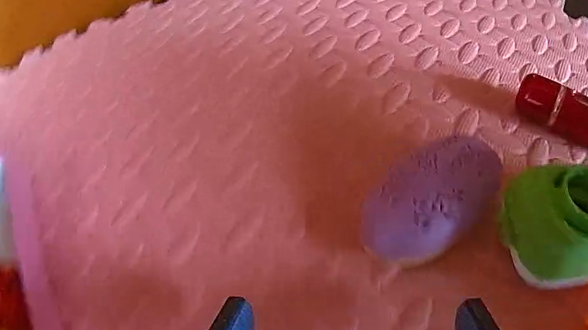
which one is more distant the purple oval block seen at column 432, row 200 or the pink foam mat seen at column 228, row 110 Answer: the pink foam mat
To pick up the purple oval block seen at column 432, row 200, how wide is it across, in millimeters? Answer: 41 millimeters
